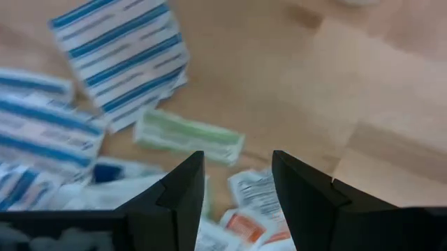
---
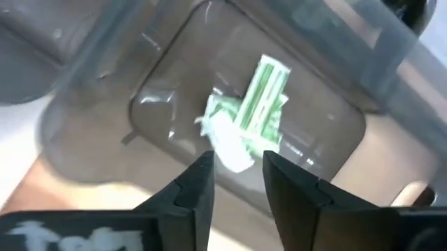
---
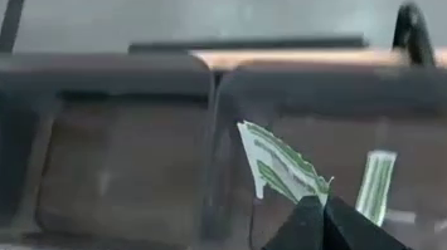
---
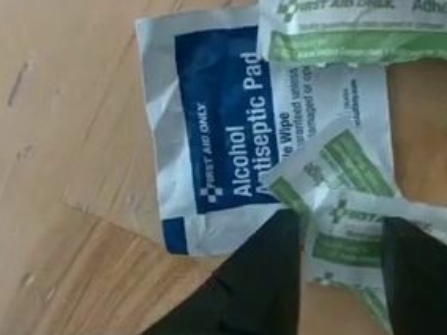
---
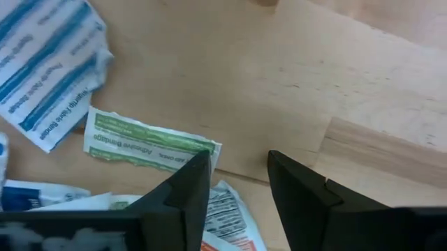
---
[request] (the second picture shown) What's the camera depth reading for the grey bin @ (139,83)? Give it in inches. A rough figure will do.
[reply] Looks like 7 inches.
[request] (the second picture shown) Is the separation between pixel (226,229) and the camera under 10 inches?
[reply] yes
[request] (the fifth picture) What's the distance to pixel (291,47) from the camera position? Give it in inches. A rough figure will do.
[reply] Maybe 4 inches.
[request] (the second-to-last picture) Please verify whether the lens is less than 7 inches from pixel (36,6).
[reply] yes
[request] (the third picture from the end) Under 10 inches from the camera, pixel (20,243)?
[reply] no
